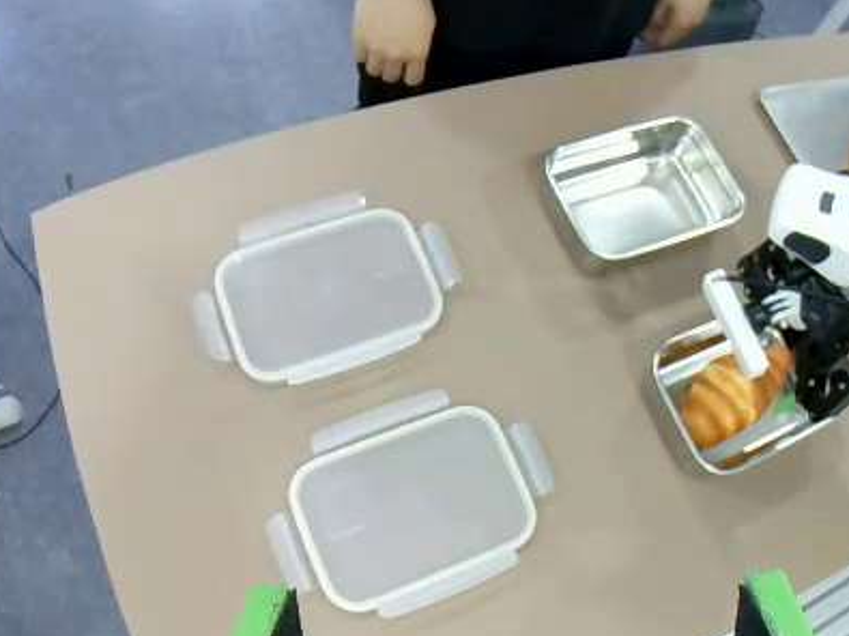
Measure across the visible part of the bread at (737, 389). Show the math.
True size ≈ 6.4 cm
Endpoints: (719, 359), (756, 419)
Apparent size = √((756 - 719)² + (419 - 359)²) = 70 px
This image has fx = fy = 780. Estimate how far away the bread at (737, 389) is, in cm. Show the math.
Depth = focal length · true size / apparent size = 780 · 6.4 / 70 = 71.3 cm
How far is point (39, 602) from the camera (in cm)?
126.4
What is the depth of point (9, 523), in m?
1.295
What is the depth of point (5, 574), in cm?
126.2
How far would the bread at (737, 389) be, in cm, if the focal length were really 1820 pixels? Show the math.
Depth = focal length · true size / apparent size = 1820 · 6.4 / 70 = 166.4 cm
